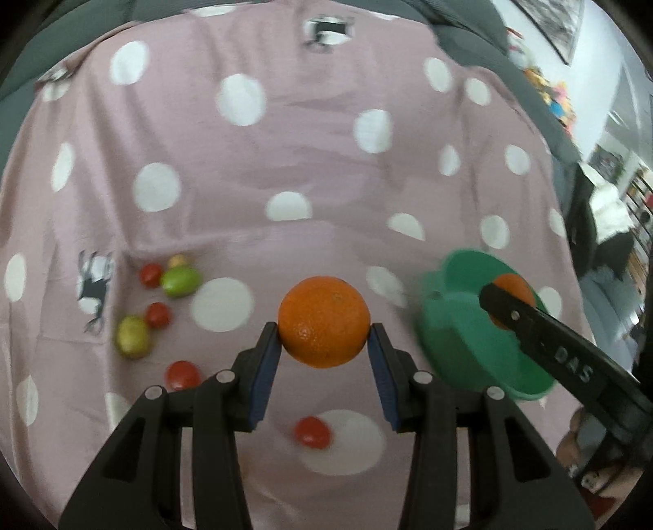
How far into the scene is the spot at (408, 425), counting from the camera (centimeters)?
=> Depth: 6.4 cm.
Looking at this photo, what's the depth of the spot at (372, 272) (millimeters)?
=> Close to 286 mm.
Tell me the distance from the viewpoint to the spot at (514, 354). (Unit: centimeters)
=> The spot at (514, 354) sits about 25.8 cm away.
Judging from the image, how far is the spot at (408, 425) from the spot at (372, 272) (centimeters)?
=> Best guess: 22.8 cm.
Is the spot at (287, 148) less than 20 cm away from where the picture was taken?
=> no
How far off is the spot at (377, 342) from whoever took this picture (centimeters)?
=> Looks like 10.1 cm.
